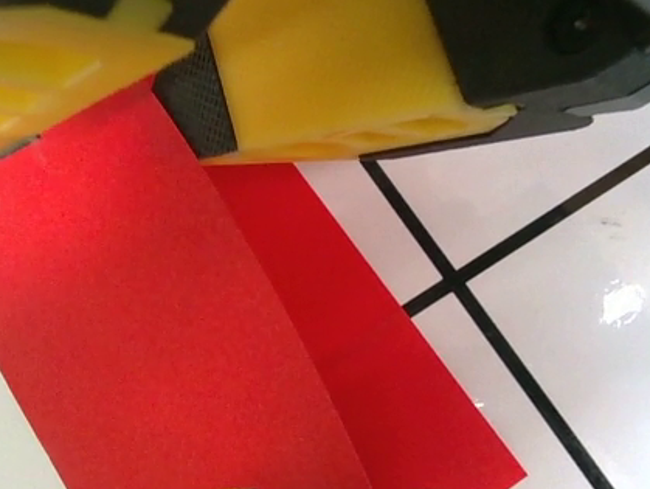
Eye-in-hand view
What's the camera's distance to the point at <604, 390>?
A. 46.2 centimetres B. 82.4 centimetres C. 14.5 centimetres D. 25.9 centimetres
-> C
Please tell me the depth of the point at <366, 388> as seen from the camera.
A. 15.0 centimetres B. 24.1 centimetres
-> A
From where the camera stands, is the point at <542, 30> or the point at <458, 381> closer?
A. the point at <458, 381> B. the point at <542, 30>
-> B
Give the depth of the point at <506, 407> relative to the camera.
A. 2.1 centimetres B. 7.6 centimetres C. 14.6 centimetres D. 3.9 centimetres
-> C
